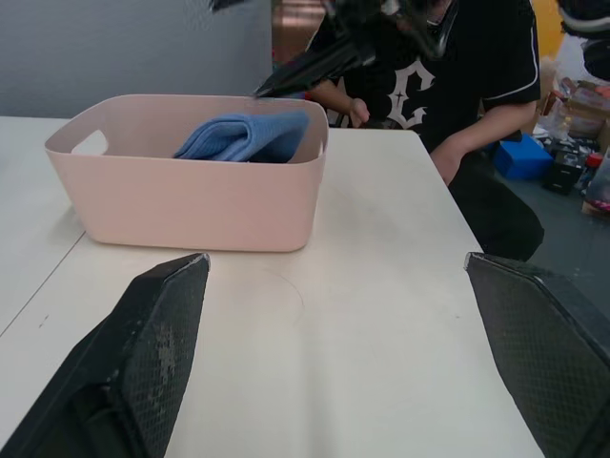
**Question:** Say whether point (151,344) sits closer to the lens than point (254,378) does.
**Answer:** Yep

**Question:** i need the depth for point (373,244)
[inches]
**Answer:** Roughly 14.3 inches

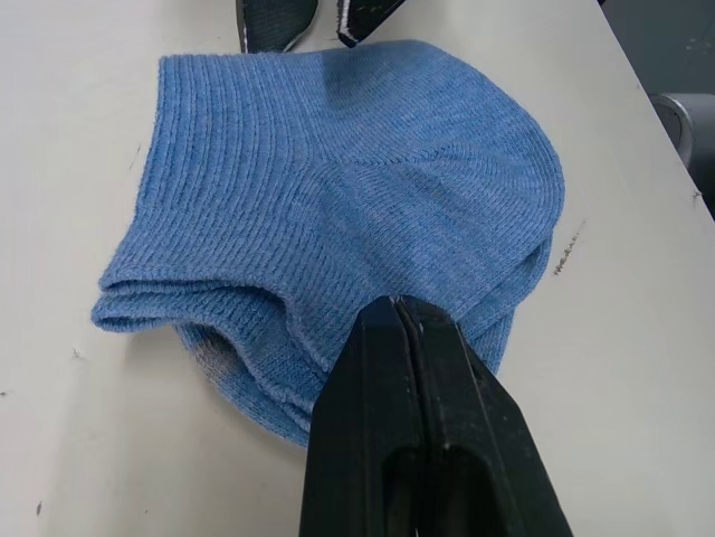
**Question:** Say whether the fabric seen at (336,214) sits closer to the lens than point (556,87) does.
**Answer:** Yep

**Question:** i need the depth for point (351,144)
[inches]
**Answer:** Roughly 4.6 inches

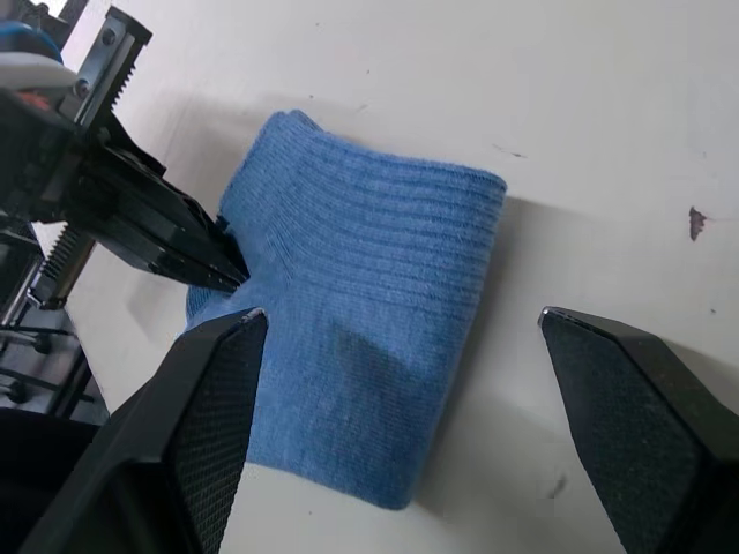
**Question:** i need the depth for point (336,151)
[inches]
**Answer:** Roughly 5.3 inches

